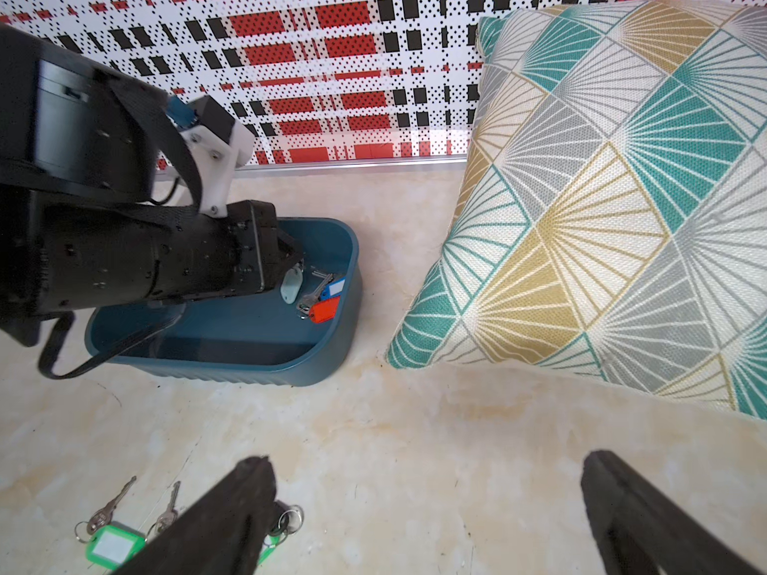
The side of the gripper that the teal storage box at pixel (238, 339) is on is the left.
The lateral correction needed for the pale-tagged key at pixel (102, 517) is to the left.
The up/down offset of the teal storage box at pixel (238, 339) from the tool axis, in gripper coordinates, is 11.9 cm down.
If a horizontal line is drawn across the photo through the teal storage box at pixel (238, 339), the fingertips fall below it.
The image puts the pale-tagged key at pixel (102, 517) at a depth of 27.8 cm.
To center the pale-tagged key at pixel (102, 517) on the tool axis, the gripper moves 27.1 cm left and 19.4 cm down.
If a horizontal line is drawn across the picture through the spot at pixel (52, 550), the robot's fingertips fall above it.
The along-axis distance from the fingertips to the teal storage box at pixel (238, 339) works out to 23.8 cm.
